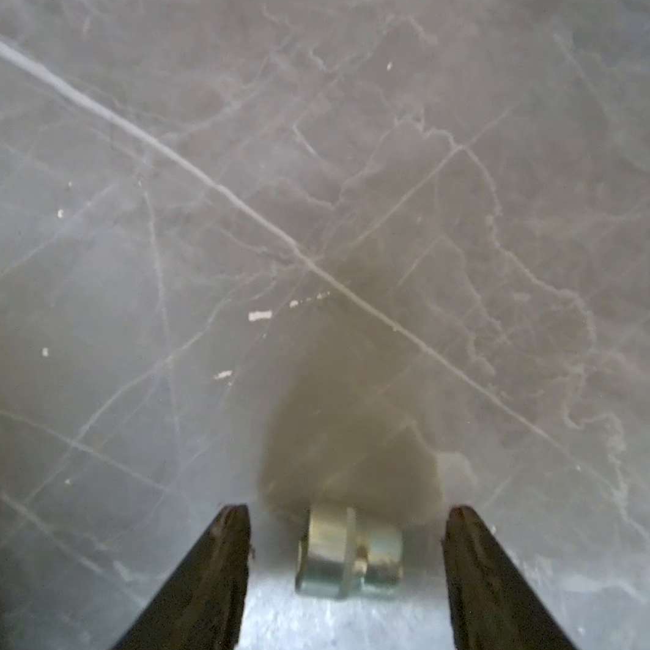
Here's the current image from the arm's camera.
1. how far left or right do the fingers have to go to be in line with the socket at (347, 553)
0.3 cm to the right
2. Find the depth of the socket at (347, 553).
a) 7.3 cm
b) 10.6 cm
b)
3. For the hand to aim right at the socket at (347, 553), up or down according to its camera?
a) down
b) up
a)
